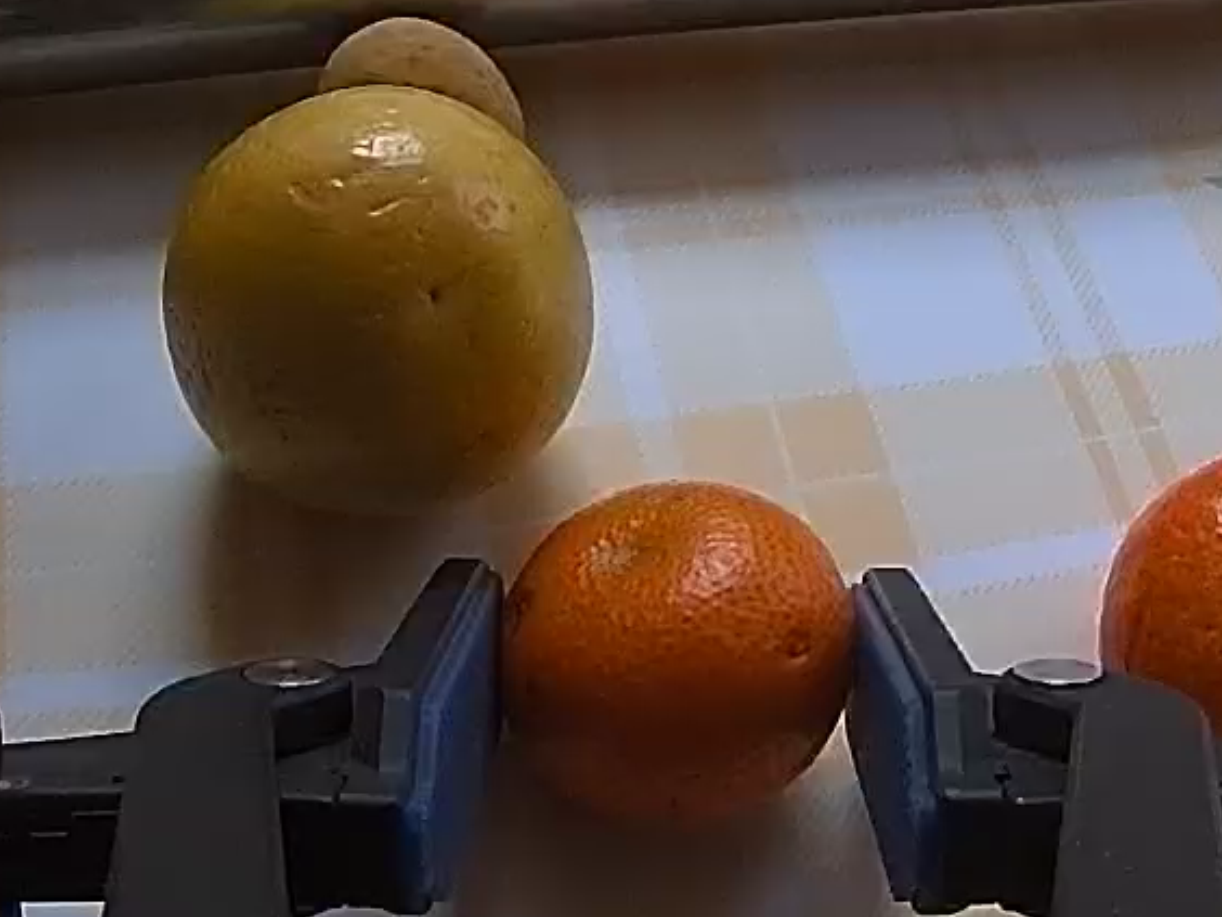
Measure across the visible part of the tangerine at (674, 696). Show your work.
Real size ≈ 3.2 cm
Endpoints: (667, 826), (686, 482)
Apparent size = sqrt((686 - 667)^2 + (826 - 482)^2) = 345 px
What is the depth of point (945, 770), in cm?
10.4
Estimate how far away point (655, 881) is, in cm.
15.8
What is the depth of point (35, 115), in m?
0.213
